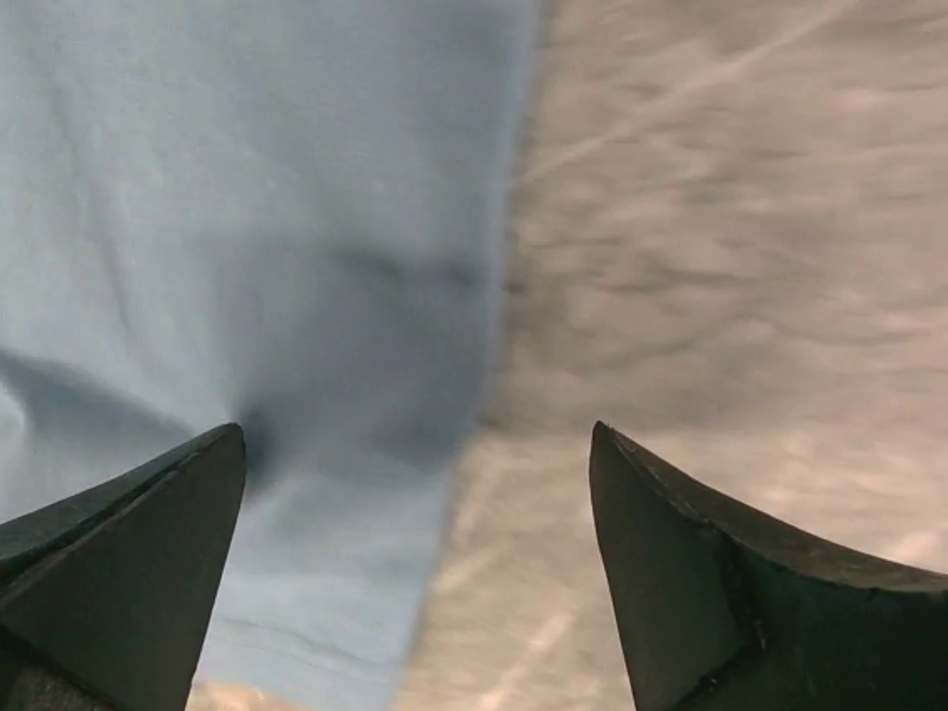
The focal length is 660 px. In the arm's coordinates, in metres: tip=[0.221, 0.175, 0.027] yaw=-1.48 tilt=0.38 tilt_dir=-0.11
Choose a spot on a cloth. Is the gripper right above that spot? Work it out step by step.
Cloth: at (199, 197)
Going straight down, the gripper lands at: (411, 407)
Offset right in the image ≈ -0.042 m
Offset up in the image ≈ 0.054 m
Image right, in the arm's axes = (cos(yaw), sin(yaw)) = (cos(-1.48), sin(-1.48)) = (0.091, -0.996)
Image up, in the arm's axes = (-sin(yaw), cos(yaw)) = (0.996, 0.091)
Move = offset right × image right + offset up × image up = -0.042 × (0.091, -0.996) + 0.054 × (0.996, 0.091) = (0.050, 0.047) m
Target = tip + move = (0.221, 0.175) + (0.050, 0.047) = (0.271, 0.222) m
Length of the move = √(0.050² + 0.047²) = 0.069 m
Lined up (within 0.02 m)? 0.069 ≥ 0.02, so no
